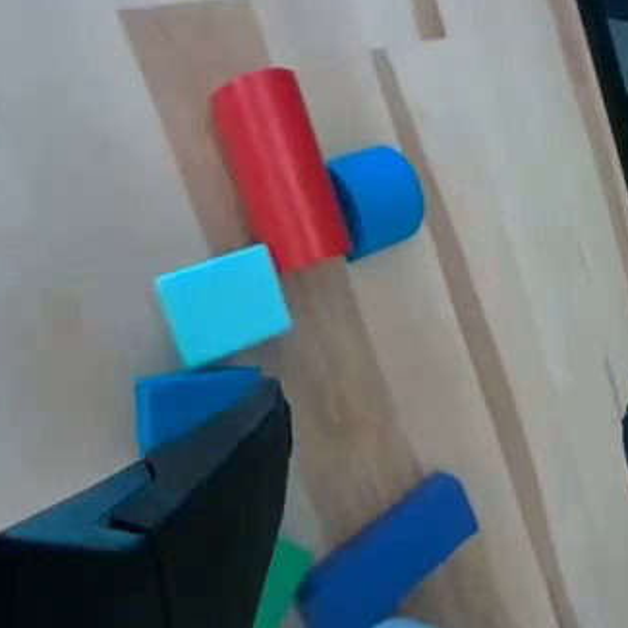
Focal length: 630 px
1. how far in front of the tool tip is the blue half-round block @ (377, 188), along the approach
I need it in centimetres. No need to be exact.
13 cm
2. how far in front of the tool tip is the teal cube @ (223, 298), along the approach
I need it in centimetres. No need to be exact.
8 cm
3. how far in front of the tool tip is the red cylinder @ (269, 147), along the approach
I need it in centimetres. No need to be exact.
10 cm
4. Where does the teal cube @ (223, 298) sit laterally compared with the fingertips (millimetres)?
left: 63 mm
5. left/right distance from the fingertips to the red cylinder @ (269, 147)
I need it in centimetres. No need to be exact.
left: 5 cm
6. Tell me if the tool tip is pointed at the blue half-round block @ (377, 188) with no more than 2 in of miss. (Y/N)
Y
